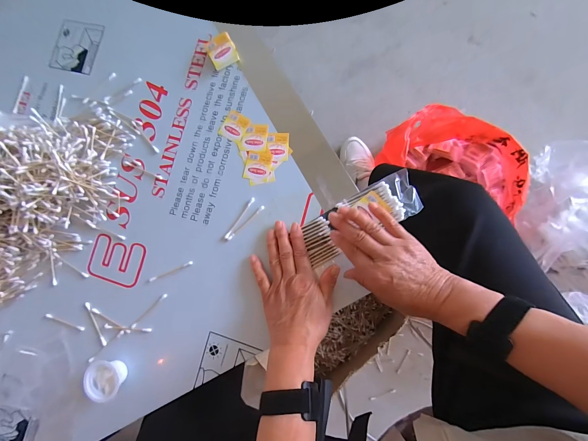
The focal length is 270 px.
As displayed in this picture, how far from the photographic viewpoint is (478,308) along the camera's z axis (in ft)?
0.887

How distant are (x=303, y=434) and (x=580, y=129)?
1053mm

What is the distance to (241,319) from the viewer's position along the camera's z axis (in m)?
0.393

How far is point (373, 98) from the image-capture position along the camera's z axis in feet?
2.773

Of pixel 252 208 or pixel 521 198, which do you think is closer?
pixel 252 208

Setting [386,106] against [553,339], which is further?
[386,106]

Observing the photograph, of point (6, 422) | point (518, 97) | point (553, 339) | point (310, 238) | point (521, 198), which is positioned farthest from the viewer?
point (518, 97)

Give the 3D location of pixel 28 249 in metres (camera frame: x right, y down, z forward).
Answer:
(-0.435, 0.049, 0.447)

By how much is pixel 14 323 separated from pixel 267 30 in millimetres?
964

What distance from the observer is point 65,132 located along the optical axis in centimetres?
44.7

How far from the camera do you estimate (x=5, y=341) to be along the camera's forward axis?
442 millimetres

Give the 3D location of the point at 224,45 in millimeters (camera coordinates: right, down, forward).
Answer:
(-107, -271, 421)

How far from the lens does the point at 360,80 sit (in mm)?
864

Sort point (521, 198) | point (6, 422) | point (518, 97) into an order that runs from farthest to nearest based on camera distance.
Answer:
1. point (518, 97)
2. point (521, 198)
3. point (6, 422)

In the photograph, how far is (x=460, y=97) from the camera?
0.838m

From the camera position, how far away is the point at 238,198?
41.2 cm

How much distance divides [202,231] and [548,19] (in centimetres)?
116.1

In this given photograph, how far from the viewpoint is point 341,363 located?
740mm

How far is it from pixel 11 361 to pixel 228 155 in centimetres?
49.2

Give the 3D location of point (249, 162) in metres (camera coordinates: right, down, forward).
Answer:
(-0.068, -0.088, 0.415)

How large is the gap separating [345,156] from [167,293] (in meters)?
0.602

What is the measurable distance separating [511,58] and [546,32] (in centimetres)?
12.8

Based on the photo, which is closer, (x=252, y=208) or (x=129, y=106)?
(x=252, y=208)
